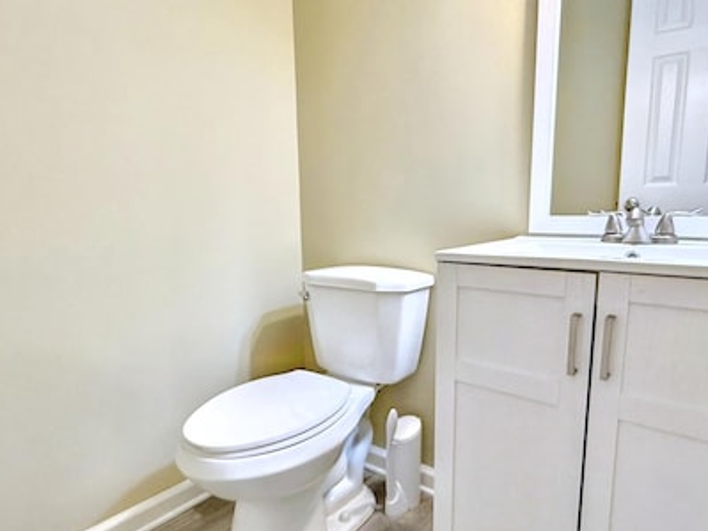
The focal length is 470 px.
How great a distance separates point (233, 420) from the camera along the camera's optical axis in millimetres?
1255

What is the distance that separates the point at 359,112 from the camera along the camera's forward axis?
1.70 m

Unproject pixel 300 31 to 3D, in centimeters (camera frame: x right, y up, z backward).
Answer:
(-20, 89, -184)

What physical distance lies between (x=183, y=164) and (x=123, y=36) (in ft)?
1.25

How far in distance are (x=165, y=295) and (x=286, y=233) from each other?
550 millimetres

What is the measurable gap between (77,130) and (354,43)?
933 mm

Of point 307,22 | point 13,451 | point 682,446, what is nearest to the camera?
point 682,446

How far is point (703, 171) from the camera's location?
1.09m

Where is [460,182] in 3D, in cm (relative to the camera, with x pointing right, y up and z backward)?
(34, 26, -148)

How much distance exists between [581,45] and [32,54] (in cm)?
141

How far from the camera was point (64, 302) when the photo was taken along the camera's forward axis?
1323mm

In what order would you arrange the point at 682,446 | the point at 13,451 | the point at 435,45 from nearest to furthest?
the point at 682,446
the point at 13,451
the point at 435,45

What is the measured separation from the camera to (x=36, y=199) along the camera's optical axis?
1259mm

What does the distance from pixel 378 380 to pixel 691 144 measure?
1.09 meters

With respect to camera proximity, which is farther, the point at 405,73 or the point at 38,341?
the point at 405,73

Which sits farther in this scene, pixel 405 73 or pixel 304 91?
pixel 304 91

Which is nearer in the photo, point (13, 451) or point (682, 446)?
point (682, 446)

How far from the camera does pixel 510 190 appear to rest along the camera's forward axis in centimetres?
139

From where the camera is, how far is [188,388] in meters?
1.63

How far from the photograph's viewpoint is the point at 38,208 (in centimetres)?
126

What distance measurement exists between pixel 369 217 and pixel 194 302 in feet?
2.24

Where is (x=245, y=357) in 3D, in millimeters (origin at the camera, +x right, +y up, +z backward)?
(-407, -357, -1799)

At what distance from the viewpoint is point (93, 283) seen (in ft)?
4.52
